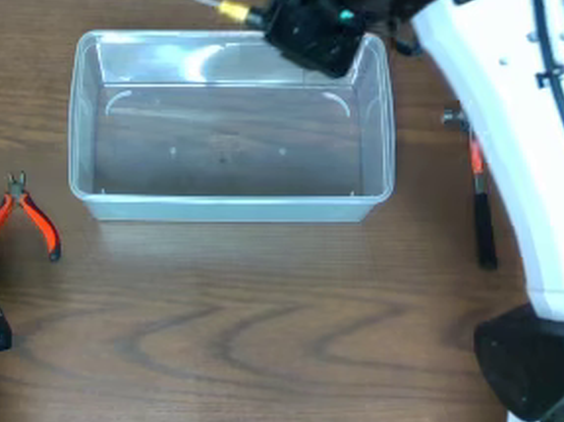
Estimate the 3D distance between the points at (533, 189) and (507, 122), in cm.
3.7
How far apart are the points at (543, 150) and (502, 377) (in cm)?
15.8
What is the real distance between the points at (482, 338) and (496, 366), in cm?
1.8
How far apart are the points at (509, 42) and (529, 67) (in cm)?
1.6
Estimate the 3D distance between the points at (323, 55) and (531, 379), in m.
0.255
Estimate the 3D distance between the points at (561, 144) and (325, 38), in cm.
21.6
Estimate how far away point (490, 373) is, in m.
0.550
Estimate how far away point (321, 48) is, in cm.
62.2
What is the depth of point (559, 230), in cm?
45.0
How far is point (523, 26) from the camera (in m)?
0.448
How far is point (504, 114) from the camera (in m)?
0.458
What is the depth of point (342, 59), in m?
0.627
